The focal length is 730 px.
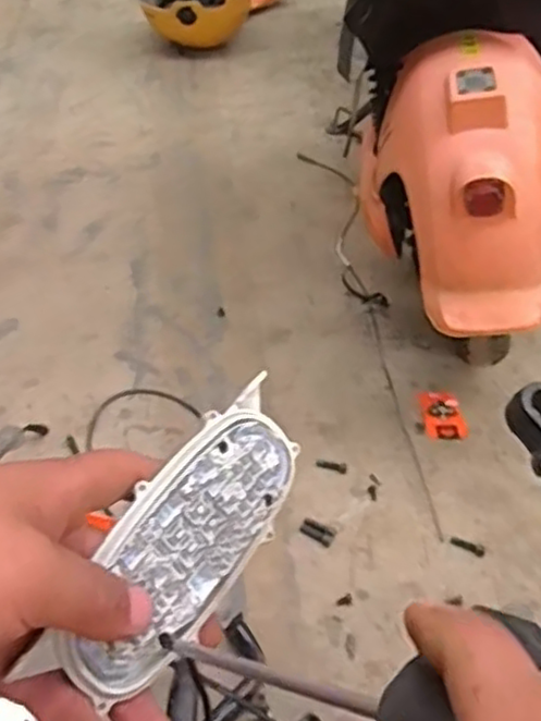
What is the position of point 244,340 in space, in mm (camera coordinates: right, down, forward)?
(-38, -29, 1041)

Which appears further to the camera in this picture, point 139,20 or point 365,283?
point 139,20

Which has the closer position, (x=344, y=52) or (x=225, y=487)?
(x=225, y=487)

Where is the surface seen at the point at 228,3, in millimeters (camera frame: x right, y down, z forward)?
(-95, -801, 1574)

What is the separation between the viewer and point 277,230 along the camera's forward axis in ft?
3.975

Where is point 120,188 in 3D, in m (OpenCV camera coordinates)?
(-0.271, -0.309, 1.283)

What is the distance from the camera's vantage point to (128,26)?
1.730 metres

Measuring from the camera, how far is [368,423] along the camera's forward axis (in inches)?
37.60

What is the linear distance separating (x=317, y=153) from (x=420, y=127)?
0.657 meters

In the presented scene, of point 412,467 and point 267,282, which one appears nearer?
point 412,467

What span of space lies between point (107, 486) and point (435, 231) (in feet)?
1.852

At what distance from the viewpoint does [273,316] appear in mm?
1070

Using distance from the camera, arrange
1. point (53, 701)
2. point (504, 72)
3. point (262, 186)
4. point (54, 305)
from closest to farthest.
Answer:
point (53, 701), point (504, 72), point (54, 305), point (262, 186)

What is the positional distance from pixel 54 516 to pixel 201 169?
1.154 m

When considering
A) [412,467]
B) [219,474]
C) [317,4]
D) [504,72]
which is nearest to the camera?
[219,474]

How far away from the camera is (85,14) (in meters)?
1.820

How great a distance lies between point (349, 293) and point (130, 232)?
1.240 feet

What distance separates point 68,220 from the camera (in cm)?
119.7

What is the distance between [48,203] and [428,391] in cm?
71.2

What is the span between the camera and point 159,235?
3.919 feet

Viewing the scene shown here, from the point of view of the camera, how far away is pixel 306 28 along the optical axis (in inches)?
72.52

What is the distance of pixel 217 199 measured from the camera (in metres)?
1.264

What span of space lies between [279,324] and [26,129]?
72.3cm
